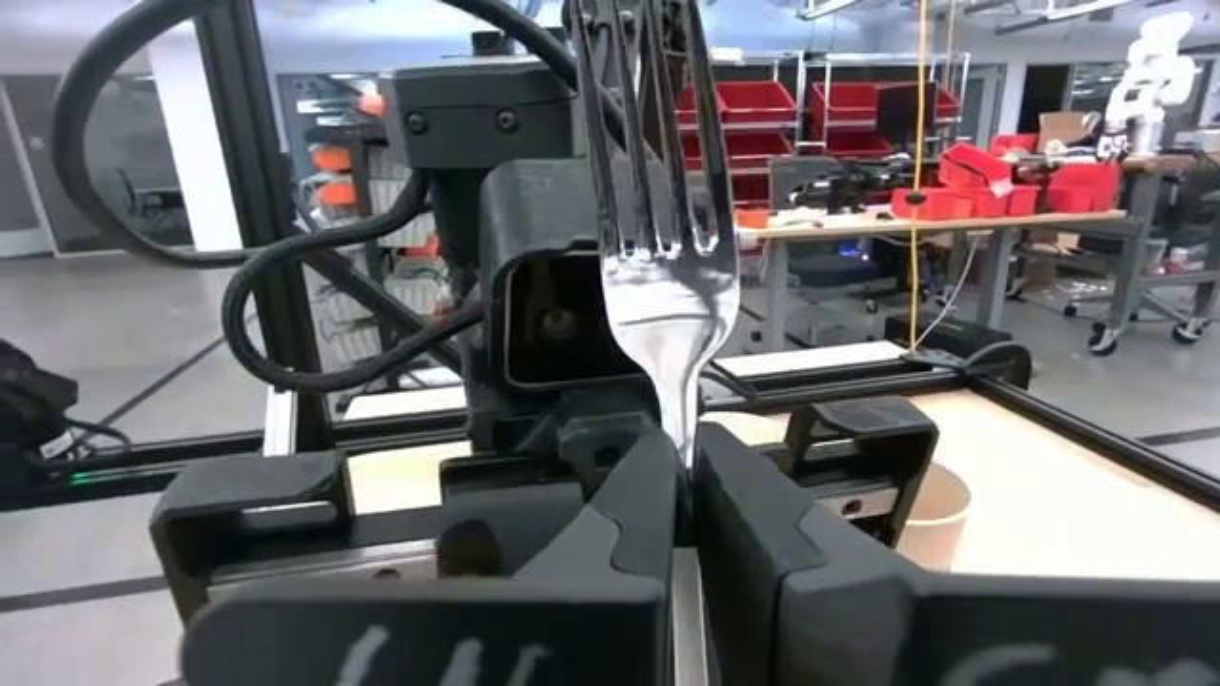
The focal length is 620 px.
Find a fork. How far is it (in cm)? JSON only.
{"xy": [671, 284], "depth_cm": 10.6}
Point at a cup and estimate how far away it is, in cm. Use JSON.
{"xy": [935, 526], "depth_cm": 29.3}
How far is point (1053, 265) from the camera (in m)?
3.342
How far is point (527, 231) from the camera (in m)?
0.127
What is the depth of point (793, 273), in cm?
271.4
